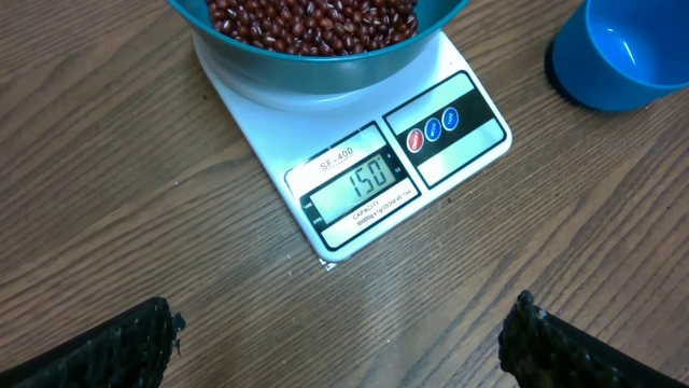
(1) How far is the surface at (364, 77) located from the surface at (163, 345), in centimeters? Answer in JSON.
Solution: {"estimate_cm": 13.7}
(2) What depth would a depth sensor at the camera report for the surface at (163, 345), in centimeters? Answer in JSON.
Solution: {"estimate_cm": 9.2}
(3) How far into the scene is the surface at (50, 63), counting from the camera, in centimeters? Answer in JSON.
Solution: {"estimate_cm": 24.0}
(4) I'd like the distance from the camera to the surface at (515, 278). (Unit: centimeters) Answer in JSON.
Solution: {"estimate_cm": 22.8}
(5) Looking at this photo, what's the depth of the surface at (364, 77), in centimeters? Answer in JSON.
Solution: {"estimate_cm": 17.0}
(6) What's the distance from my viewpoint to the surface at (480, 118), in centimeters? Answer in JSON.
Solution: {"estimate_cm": 23.2}
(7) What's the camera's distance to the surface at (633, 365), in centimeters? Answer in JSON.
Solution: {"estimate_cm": 6.2}
